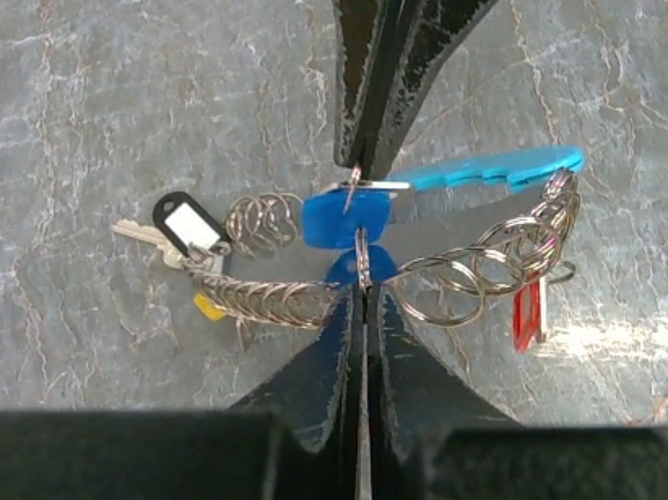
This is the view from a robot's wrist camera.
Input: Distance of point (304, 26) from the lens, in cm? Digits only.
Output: 33.9
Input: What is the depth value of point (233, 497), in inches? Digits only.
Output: 1.3
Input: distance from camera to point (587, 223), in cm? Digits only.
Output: 27.3
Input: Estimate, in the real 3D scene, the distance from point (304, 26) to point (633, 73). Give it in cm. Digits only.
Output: 16.9
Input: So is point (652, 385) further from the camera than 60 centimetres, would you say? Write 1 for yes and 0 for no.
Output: 0
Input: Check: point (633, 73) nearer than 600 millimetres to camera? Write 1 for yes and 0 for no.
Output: 1
